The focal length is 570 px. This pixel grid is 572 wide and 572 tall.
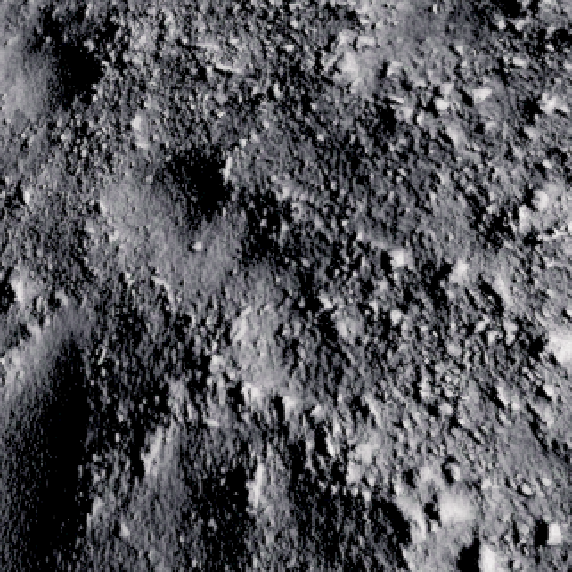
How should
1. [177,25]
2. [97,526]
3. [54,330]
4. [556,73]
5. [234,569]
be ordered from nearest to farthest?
[234,569] < [97,526] < [556,73] < [54,330] < [177,25]

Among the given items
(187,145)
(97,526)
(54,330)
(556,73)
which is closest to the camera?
(97,526)

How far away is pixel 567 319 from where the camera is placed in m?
1.95

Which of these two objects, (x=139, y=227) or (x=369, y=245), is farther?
(x=139, y=227)

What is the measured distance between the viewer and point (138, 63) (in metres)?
3.01

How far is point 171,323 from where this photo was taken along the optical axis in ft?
7.62

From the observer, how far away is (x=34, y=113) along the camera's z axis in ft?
10.3

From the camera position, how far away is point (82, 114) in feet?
9.82

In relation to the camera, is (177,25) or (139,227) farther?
(177,25)

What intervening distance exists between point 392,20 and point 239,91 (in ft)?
2.45

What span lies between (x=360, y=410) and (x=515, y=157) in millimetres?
1055

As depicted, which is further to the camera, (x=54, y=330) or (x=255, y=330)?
(x=54, y=330)

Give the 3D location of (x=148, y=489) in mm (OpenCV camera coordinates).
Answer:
(-511, 730, 2092)

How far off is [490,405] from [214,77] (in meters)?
1.91

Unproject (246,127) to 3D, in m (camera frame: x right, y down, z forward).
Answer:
(-0.19, -0.74, 2.60)

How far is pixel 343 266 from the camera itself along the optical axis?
7.26 ft

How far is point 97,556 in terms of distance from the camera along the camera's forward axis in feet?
6.73

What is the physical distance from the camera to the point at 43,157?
2.96 meters

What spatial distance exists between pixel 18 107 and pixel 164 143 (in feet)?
4.01

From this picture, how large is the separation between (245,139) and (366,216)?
691 millimetres

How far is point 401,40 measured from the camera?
254 cm

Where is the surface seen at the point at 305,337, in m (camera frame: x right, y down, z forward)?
(0.05, 0.18, 2.15)

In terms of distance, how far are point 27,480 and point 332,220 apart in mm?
1610
